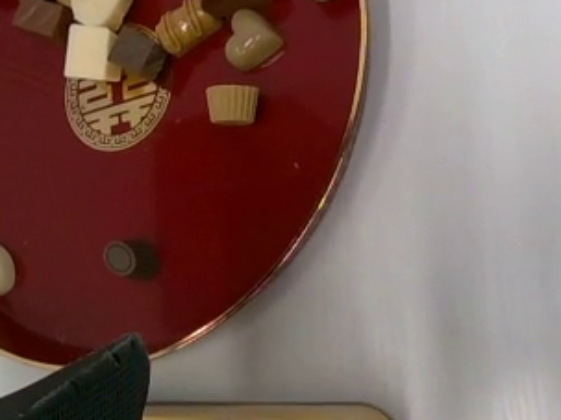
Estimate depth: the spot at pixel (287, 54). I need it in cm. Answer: 36.3cm.
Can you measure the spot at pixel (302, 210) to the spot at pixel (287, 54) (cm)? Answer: 7.8cm.
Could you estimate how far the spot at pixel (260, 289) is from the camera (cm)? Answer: 32.6cm.
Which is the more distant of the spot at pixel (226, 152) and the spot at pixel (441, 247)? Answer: The spot at pixel (226, 152).
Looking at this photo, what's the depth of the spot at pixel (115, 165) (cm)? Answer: 40.1cm.
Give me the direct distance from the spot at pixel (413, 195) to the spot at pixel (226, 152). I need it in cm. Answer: 9.9cm.
